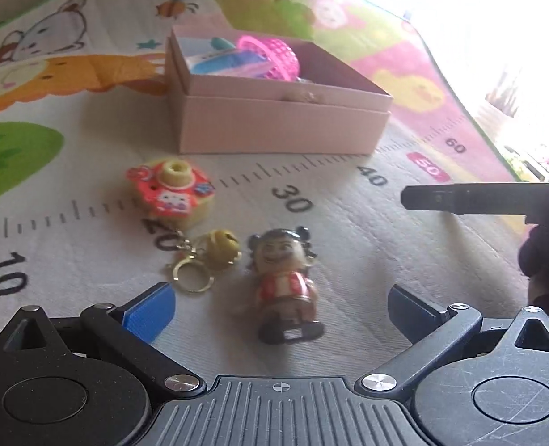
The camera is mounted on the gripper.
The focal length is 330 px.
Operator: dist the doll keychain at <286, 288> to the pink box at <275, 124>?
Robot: about 16.3 cm
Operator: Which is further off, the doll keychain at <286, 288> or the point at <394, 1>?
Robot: the point at <394, 1>
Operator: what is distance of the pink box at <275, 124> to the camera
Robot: about 27.4 cm
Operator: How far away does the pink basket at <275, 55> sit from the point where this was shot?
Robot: about 27.6 cm
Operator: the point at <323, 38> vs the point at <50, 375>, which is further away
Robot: the point at <323, 38>
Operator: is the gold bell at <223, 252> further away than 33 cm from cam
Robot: no
